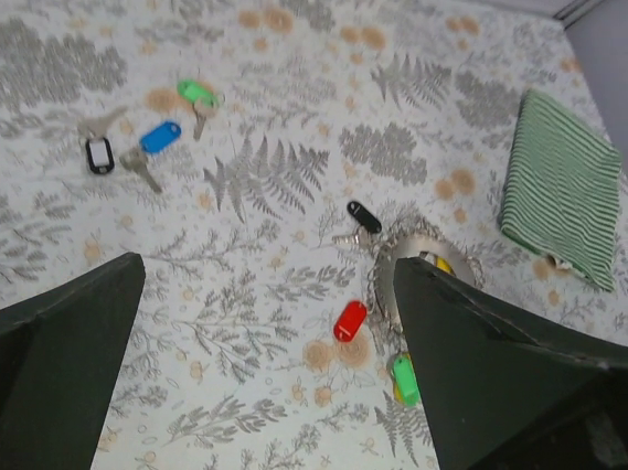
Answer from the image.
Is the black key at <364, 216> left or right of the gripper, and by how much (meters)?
0.105 meters to the right
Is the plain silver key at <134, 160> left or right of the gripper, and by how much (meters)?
0.137 meters to the left
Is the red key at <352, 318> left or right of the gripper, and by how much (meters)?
0.083 meters to the right
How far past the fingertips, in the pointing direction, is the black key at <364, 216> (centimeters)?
Roughly 23.0 centimeters
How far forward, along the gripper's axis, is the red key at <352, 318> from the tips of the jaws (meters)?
Roughly 0.119 meters
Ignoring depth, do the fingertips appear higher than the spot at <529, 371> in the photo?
Yes
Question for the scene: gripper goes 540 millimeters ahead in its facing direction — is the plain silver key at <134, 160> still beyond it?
No
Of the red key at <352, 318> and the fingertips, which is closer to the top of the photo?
The fingertips
